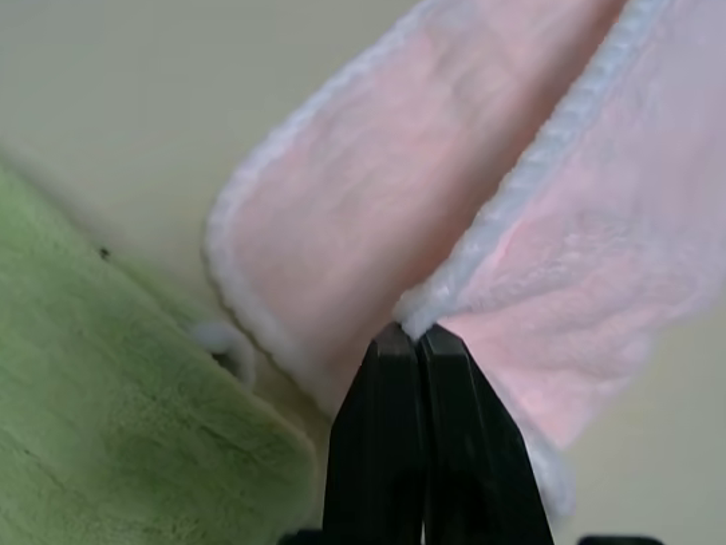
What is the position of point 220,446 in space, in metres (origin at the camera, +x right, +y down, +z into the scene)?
(-0.038, 0.046, 0.139)

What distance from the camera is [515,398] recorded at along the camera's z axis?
0.500 feet

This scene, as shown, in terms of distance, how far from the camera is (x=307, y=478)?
14.8cm

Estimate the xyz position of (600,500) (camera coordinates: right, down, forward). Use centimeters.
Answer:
(7.8, 7.5, 17.1)

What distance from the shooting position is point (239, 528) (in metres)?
0.139

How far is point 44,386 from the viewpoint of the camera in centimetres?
13.6

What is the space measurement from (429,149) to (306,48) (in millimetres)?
68

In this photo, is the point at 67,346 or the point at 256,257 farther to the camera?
the point at 256,257

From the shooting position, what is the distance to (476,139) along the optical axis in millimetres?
206

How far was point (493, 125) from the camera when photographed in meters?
0.208

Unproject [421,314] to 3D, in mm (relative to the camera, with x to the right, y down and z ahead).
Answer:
(12, 9, 111)

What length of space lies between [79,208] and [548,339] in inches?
6.80

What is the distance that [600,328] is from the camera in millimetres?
162

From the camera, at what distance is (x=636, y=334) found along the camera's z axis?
0.165 meters

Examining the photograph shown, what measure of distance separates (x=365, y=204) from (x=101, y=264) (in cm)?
9.4

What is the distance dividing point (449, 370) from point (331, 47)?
17.2 cm

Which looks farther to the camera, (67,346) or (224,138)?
(224,138)

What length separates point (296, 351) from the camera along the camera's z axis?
0.184 m

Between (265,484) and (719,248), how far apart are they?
16.5cm

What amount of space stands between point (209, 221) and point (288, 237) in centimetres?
3.0
